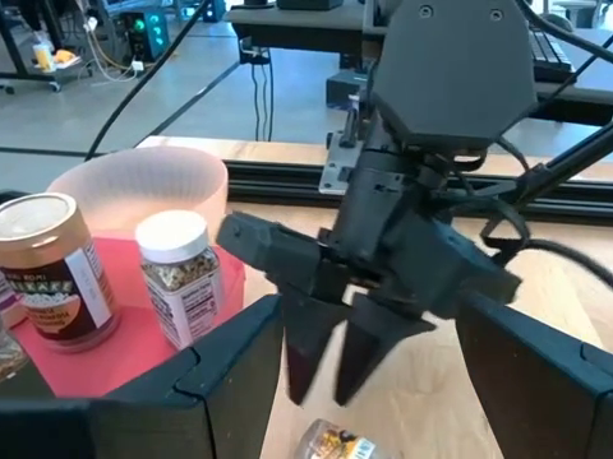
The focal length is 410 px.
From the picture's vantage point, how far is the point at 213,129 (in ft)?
9.419

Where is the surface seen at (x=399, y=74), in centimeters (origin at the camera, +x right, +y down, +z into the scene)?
(3.6, -6.0, 15.8)

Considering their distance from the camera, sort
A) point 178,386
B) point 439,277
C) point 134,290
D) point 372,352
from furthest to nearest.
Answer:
point 134,290 > point 372,352 > point 439,277 > point 178,386

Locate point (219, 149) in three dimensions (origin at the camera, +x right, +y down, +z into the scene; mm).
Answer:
(-130, -120, 629)

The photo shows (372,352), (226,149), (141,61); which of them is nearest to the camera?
(372,352)

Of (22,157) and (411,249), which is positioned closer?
(411,249)

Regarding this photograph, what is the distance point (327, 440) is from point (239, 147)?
1.560 feet

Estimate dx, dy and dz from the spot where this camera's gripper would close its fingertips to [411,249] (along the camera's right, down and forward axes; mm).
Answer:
(39, -10, 104)

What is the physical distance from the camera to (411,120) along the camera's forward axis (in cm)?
15.9

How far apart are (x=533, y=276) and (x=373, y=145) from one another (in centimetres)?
24.9

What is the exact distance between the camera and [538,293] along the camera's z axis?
1.197 ft

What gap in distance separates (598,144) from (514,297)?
0.297 m

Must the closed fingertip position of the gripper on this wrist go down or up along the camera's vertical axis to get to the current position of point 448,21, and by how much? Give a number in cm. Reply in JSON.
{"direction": "up", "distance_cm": 10.0}

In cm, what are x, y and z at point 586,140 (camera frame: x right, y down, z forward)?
(28.8, -9.1, 40.8)

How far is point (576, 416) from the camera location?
0.196 ft

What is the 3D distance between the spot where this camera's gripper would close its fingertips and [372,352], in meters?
0.163

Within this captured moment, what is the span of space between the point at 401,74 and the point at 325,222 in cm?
31.3

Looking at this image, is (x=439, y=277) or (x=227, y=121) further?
(x=227, y=121)

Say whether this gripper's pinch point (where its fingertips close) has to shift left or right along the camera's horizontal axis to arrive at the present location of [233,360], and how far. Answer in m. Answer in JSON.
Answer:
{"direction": "left", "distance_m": 0.028}

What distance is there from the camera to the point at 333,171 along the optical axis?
51.4cm

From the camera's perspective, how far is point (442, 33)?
156 mm

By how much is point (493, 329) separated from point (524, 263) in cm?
36.2

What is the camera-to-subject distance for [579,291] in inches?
14.36

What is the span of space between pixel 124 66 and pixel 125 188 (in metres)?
4.003

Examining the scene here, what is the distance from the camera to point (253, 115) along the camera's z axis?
3065 mm

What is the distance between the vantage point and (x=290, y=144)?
2.077 feet
